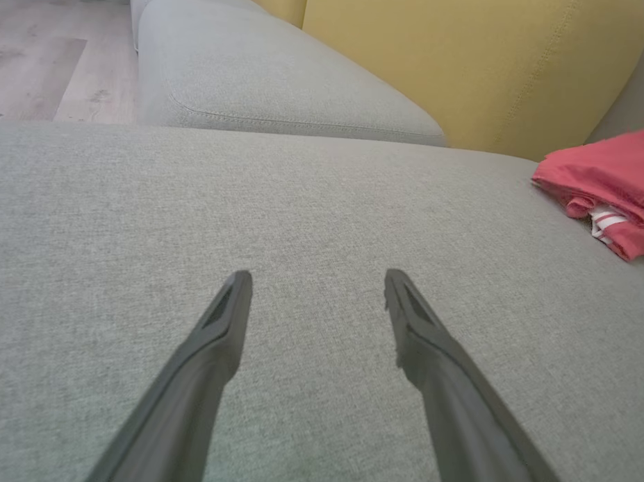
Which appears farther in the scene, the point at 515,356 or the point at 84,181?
the point at 84,181

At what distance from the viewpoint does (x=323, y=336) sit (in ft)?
0.520

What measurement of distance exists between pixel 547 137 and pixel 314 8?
1.040 m

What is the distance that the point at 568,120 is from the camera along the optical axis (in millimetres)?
684

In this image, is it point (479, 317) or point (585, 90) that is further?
point (585, 90)

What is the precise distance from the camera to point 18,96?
1.078 meters

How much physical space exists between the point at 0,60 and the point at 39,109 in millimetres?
546

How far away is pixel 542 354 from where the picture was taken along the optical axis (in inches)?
7.41

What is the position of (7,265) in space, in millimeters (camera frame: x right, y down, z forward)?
(-142, 11, 146)

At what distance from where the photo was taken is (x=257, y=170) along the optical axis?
0.879 feet

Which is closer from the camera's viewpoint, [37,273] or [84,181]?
[37,273]

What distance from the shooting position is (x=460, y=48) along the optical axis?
717 mm

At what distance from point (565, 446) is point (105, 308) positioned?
0.716 ft

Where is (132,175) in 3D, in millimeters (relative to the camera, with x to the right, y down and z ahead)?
(-126, -44, 223)

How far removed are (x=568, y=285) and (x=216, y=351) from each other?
0.271 meters

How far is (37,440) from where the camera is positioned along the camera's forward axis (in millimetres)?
101

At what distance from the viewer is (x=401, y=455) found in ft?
0.423

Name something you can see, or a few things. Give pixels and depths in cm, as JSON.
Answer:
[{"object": "yellow back cushion", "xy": [463, 57], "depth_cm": 71.1}]
